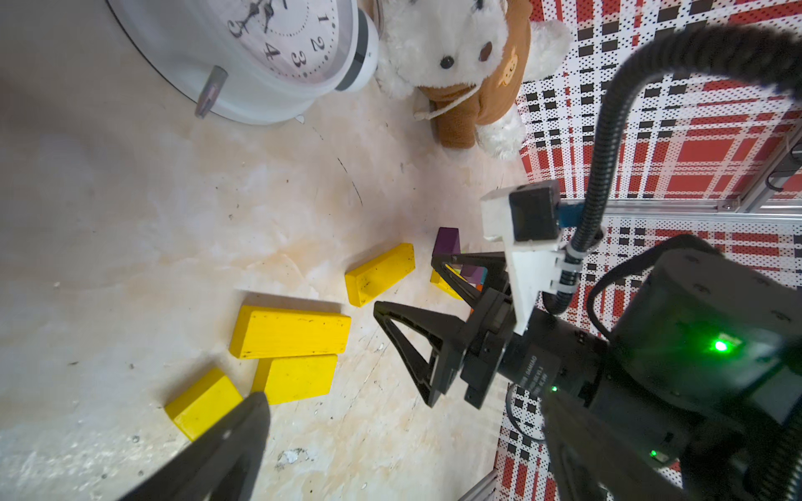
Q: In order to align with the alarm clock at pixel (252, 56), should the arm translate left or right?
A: Going by the photo, left.
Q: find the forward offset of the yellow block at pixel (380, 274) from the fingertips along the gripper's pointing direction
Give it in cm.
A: I'd say 17.0 cm.
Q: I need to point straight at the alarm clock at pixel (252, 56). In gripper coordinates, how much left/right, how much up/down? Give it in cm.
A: The sideways and vertical offset from the gripper's axis to the alarm clock at pixel (252, 56) is 7.0 cm to the left and 10.3 cm up.
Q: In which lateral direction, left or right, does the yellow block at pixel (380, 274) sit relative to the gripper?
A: Left, that's it.
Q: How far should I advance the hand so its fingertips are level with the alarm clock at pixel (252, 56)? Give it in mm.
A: 89 mm in the pointing direction.
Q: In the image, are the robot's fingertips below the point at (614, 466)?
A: No.
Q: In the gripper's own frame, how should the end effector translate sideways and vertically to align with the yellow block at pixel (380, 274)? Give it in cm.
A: It's 2.4 cm to the left and 5.6 cm down.
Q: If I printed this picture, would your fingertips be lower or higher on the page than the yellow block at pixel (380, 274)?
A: The fingertips are lower in the picture.
